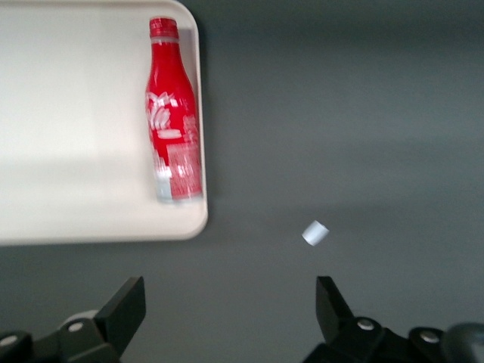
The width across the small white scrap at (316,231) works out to three centimetres.
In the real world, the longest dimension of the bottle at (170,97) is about nineteen centimetres.
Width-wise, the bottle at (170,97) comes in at five centimetres.
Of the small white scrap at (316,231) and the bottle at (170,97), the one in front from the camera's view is the bottle.
